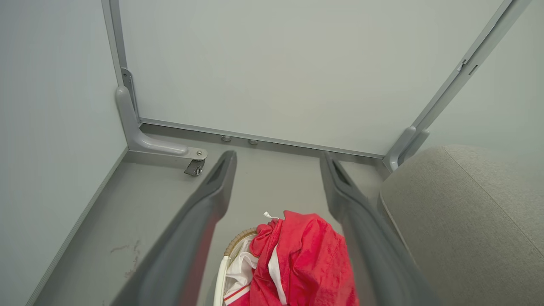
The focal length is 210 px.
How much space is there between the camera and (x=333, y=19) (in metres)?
0.527

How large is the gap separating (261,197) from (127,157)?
43.6cm

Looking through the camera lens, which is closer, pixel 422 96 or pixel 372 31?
pixel 372 31

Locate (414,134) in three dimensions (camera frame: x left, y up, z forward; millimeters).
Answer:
(-557, 46, 803)

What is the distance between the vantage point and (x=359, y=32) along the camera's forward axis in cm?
55.3

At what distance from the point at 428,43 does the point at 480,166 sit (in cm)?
37.6

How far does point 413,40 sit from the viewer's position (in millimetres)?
578

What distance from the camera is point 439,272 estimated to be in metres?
0.412

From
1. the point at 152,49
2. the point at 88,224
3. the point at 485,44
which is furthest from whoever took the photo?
the point at 485,44

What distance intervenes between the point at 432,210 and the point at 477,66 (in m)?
0.539

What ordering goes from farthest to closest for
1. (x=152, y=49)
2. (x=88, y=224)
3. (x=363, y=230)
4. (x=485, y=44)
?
(x=485, y=44), (x=152, y=49), (x=88, y=224), (x=363, y=230)

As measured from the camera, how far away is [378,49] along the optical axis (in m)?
0.586

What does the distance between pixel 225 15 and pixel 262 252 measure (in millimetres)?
537

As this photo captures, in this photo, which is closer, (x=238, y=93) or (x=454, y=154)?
(x=454, y=154)

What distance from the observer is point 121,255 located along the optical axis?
1.444ft

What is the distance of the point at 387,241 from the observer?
0.198ft

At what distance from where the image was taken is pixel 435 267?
0.422m

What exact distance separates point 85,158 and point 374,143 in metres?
0.891

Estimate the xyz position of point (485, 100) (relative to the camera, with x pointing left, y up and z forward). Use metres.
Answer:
(-0.785, 0.166, 0.727)

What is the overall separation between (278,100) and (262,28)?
0.708 feet

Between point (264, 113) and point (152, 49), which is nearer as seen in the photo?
point (152, 49)

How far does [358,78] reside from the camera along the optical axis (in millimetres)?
639

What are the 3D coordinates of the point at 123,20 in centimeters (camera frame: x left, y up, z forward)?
(36.3, 30.6, 48.1)
